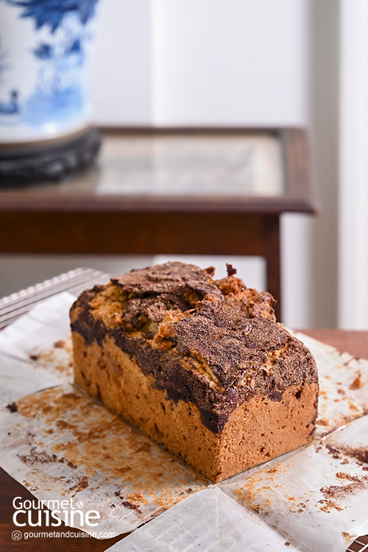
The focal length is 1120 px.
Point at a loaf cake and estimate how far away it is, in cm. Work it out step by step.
Pixel: (196, 366)
Edge pixels: (77, 299), (311, 432)
Size in the image = √((311 − 77)² + (432 − 299)²) = 269 px
Real size ≈ 20.8 cm
Depth = focal length × real size / size in the image = 1120 × 20.8 / 269 = 86.6 cm
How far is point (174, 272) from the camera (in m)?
0.960
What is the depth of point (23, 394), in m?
0.962
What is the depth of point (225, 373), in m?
0.823
